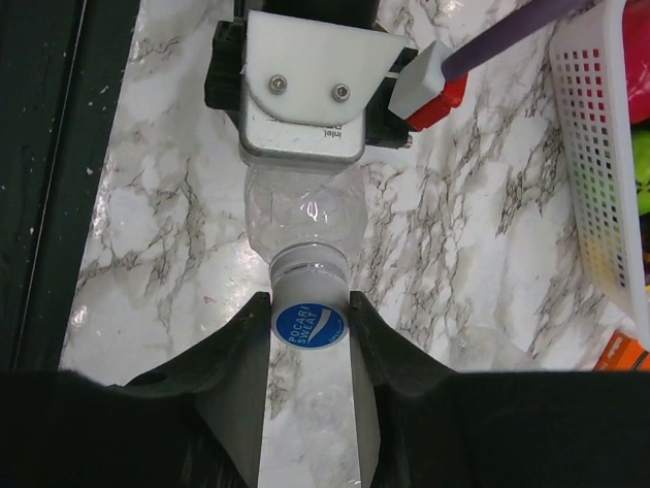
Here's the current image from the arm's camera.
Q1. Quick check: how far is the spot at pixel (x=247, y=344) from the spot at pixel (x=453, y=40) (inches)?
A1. 14.1 inches

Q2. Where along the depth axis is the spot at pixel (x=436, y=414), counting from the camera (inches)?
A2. 1.4 inches

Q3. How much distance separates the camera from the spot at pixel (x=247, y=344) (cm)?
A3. 9.8 centimeters

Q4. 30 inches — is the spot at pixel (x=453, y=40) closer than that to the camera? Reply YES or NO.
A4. YES

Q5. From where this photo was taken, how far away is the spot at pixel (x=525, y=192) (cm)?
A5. 42.2 centimeters

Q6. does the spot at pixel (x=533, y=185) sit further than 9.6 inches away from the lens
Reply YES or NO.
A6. YES

